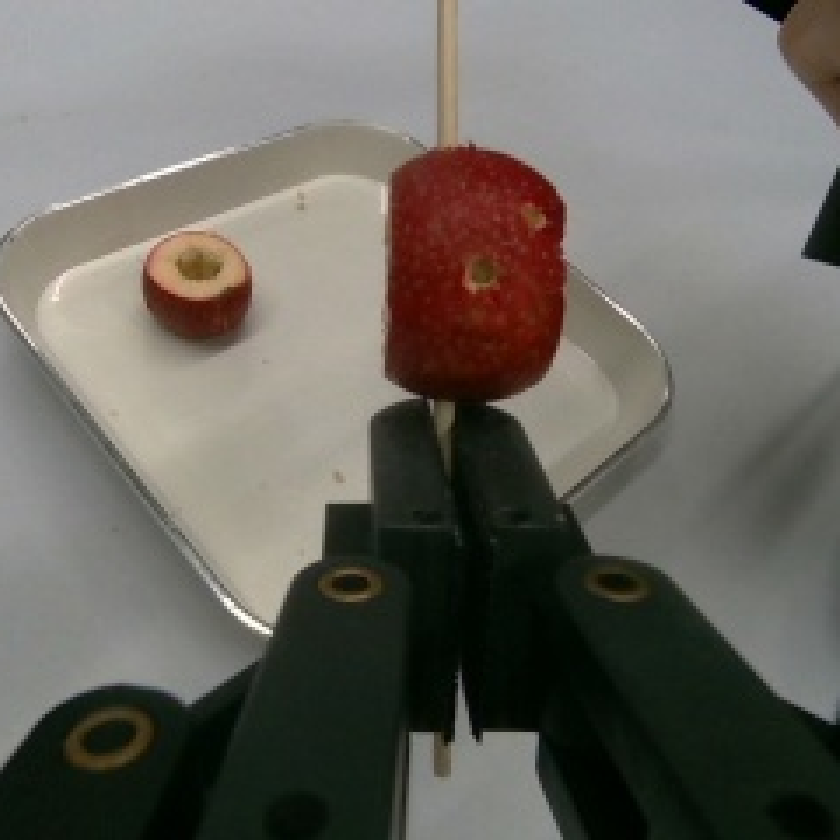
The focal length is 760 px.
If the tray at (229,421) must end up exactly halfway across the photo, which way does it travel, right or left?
Right.

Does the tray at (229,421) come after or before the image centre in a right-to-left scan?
After.

